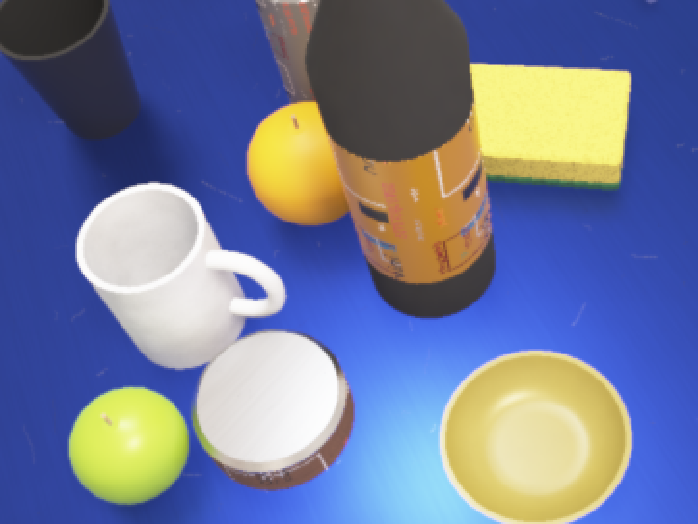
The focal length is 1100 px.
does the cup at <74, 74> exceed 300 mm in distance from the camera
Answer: yes
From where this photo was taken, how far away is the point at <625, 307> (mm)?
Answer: 624
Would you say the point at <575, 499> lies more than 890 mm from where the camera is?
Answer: no
